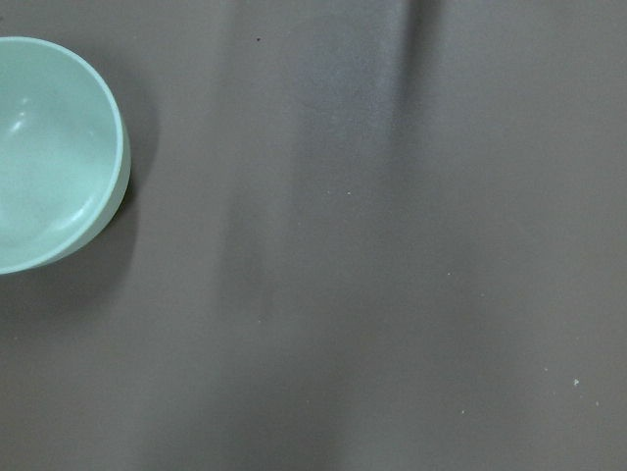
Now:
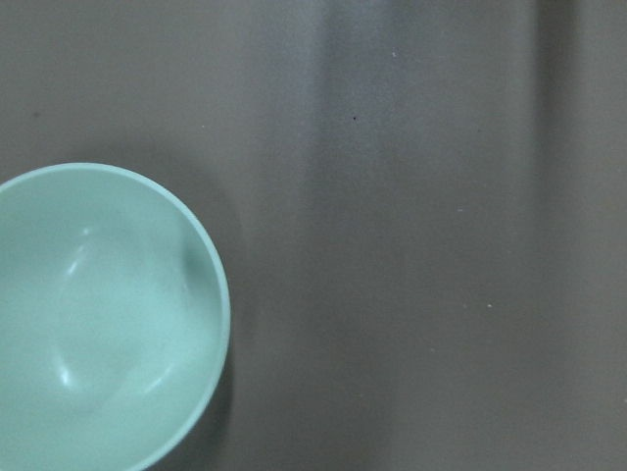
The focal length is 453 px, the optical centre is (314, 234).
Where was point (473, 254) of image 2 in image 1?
[341, 153]
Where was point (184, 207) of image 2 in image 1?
[99, 75]
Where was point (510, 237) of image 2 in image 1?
[372, 142]
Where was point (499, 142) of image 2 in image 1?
[371, 68]
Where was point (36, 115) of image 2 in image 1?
[2, 17]
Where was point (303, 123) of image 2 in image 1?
[216, 40]
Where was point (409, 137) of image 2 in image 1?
[301, 58]
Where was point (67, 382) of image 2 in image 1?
[0, 223]
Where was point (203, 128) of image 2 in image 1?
[135, 37]
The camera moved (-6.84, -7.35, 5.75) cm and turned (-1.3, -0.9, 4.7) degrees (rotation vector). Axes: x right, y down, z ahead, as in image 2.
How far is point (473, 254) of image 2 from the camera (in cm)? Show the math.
In image 1: (341, 153)
Lens distortion: small
With the camera's turn undone = (341, 153) rotated by (1.3, 0.9, -4.7) degrees = (341, 140)
Parallax in x = 341 - 473 = -132 px
Pixels from centre = 341 - 314 = 27 px
Depth = (focal length · move right - pixels from centre · move ahead) / parallax = (453 · (-6.84) - 27 · 5.75) / (-132) = (-3098.52 - 155.25) / (-132) = -3253.77 / (-132) = 24.6 cm
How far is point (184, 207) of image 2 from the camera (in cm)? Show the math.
In image 1: (99, 75)
Lens distortion: small
With the camera's turn undone = (99, 75) rotated by (1.3, 0.9, -4.7) degrees = (93, 83)
Parallax in y = 83 - 207 = -124 px
Pixels from centre = 83 - 234 = -151 px
Depth = (focal length · move down - pixels from centre · move ahead) / parallax = (453 · (-7.35) - (-151) · 5.75) / (-124) = (-3329.55 - (-868.25)) / (-124) = -2461.3 / (-124) = 19.8 cm
